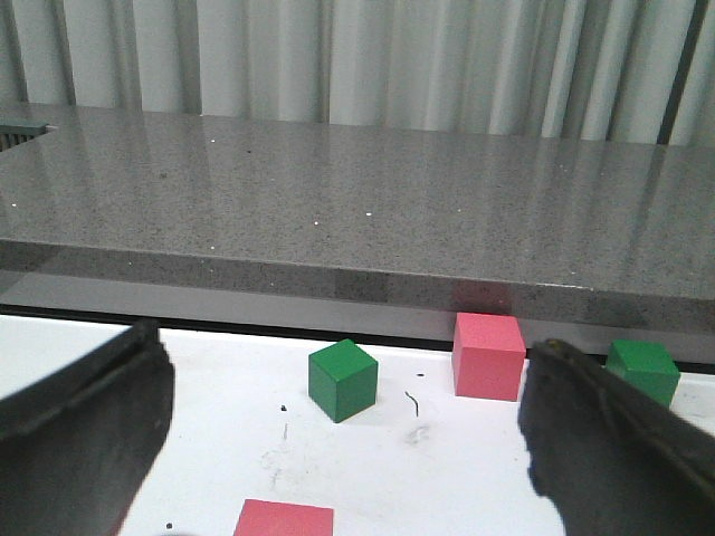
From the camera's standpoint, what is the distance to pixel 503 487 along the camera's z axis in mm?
444

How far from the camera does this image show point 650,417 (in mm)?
74

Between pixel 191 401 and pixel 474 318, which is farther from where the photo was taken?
pixel 474 318

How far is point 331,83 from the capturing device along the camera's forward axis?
3.695 ft

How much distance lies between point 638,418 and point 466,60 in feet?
3.616

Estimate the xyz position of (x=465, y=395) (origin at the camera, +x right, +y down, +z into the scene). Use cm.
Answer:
(10.5, 15.0, 54.1)

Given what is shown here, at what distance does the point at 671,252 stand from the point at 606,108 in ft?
1.783

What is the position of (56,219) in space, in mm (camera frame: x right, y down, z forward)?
(-359, -28, 656)

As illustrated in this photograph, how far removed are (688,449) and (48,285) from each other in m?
0.680

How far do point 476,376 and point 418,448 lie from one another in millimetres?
95

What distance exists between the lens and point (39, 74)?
3.871 feet

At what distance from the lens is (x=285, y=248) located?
61.0cm

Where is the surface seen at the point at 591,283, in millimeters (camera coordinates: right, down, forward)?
(240, 41, 567)

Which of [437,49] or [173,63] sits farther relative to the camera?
[173,63]

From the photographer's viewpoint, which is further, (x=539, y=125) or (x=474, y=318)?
(x=539, y=125)

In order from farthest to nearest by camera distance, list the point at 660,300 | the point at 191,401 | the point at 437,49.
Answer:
1. the point at 437,49
2. the point at 660,300
3. the point at 191,401

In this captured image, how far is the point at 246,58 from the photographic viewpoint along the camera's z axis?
1.128 metres

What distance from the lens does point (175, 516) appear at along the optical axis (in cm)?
40.9

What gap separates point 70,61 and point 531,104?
97.5cm

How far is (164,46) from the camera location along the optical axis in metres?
1.124

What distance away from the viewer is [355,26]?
1.043 meters

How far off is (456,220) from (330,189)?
7.65 inches

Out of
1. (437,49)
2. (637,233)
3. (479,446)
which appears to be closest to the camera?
(479,446)
